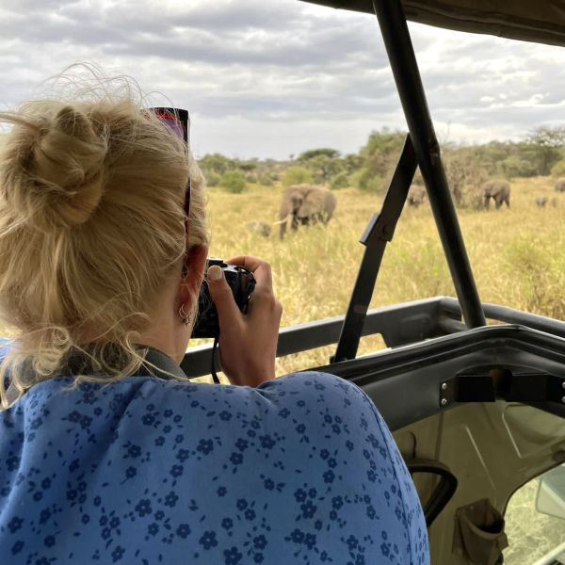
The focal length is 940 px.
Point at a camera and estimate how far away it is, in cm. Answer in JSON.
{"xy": [208, 307], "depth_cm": 107.0}
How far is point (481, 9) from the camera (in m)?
1.507
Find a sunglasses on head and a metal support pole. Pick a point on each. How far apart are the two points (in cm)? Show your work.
Sunglasses on head: pixel (181, 132), depth ~ 98.1 cm
Metal support pole: pixel (375, 252), depth ~ 155.5 cm
Difference in the image plane ~ 28.1 cm
Depth difference = 155.5 - 98.1 = 57.4 cm
Straight-line distance = sqrt(difference in the image plane**2 + depth difference**2) = sqrt(28.1**2 + 57.4**2) = 63.9 cm
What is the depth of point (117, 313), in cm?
88.6
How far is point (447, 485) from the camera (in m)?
1.588
